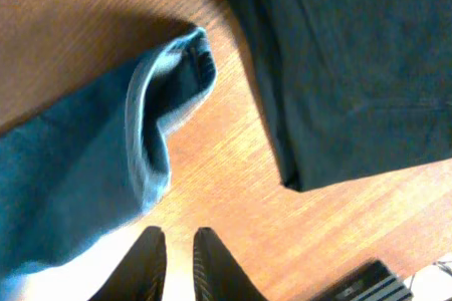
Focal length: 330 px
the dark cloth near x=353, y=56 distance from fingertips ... 6in
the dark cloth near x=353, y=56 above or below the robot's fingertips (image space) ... above
